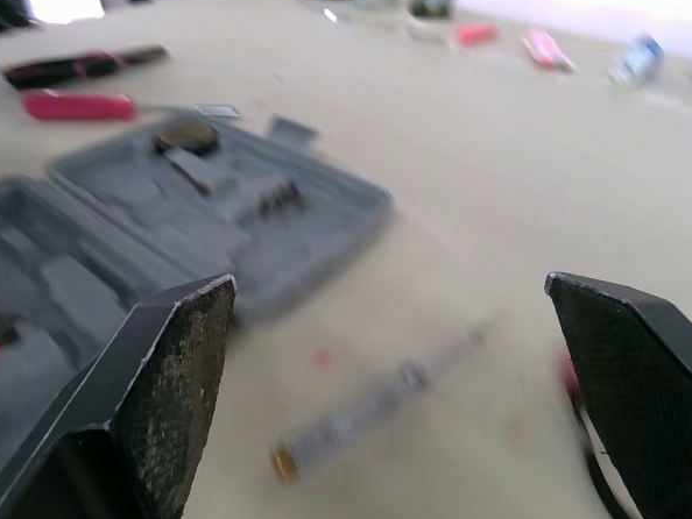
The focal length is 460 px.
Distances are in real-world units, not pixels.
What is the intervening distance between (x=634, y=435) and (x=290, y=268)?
0.19 meters

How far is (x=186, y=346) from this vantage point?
0.07 metres

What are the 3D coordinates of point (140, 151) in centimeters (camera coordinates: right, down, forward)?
(-14.8, -7.8, 33.0)

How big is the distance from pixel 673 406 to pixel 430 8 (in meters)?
0.71

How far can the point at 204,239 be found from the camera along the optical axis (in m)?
0.27

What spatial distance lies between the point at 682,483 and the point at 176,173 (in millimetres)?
318

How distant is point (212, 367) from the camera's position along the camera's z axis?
0.09 m

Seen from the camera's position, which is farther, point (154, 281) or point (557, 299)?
point (154, 281)

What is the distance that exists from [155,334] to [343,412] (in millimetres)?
142

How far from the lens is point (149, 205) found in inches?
11.48

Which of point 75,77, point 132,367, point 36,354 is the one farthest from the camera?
point 75,77

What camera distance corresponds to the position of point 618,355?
0.08 metres

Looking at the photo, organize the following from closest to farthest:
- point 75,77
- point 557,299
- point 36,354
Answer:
point 557,299
point 36,354
point 75,77

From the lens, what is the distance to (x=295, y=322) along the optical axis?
22.9 centimetres

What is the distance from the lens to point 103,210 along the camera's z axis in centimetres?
27.1

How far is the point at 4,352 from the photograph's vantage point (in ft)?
0.63

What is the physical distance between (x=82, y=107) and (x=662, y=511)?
471 mm

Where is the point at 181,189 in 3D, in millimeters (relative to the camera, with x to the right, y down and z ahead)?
(-111, -47, 308)

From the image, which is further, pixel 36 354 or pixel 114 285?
pixel 114 285

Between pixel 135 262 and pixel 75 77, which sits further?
pixel 75 77

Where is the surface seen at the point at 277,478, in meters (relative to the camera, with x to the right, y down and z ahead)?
(-0.025, 0.081, 0.169)

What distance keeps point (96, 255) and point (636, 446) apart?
0.859 ft

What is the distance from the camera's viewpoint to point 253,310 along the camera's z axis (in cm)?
21.1
